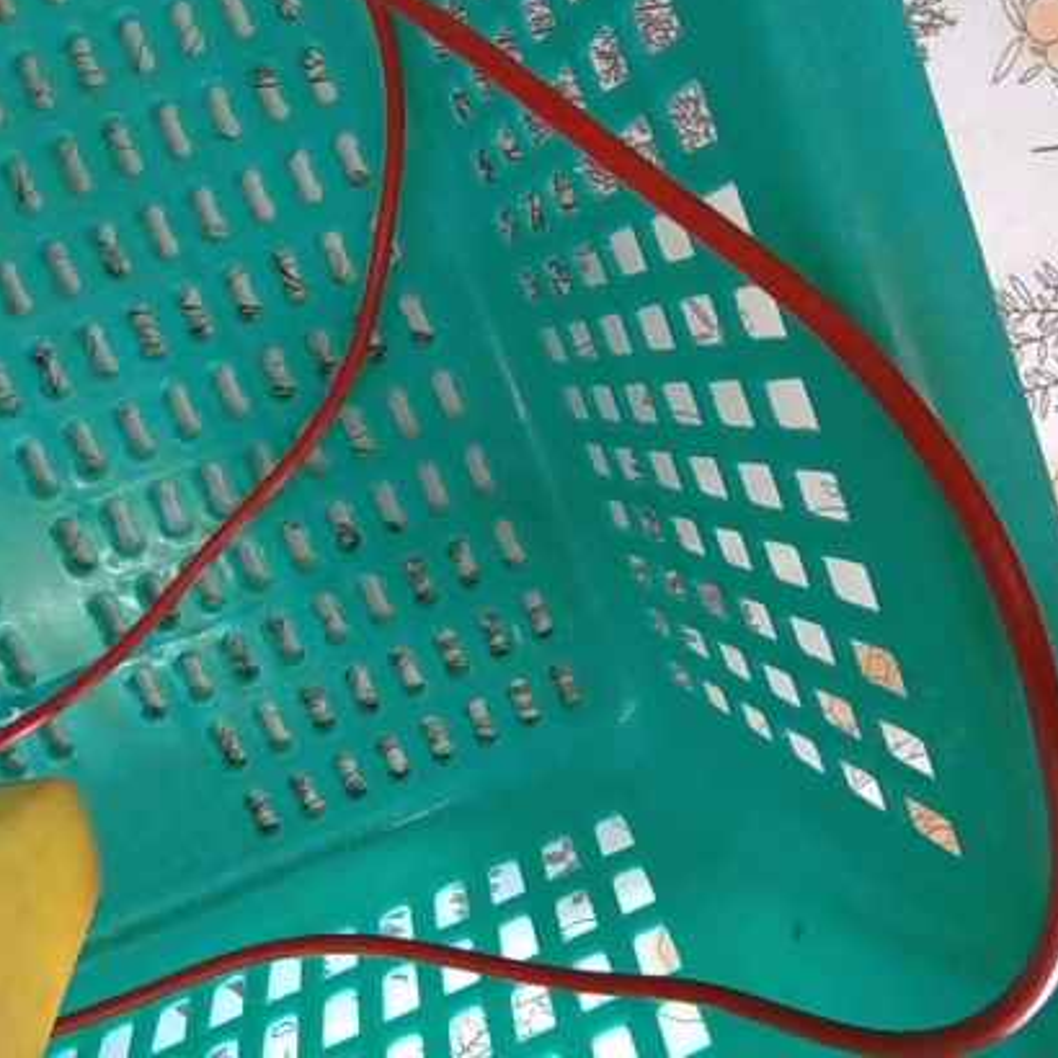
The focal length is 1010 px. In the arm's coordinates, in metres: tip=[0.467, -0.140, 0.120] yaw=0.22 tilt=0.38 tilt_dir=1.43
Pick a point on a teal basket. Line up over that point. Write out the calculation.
Teal basket: at (605, 659)
Where the gripper would land: (514, 582)
Error right in the image ≈ 0.017 m
Error up in the image ≈ -0.015 m
Image right, in the arm's axes = (cos(yaw), sin(yaw)) = (cos(0.22), sin(0.22)) = (0.976, 0.218)
Image up, in the arm's axes = (-sin(yaw), cos(yaw)) = (-0.218, 0.976)
Move = error right * image right + error up * image up = 0.017 * (0.976, 0.218) + (-0.015) * (-0.218, 0.976) = (0.020, -0.011) m
New position = tip + move = (0.467, -0.140) + (0.020, -0.011) = (0.487, -0.151) m
Length of the move = sqrt(0.020^2 + (-0.011)^2) = 0.023 m
Lined up before the move (within 0.02 m)? 0.023 >= 0.02, so no
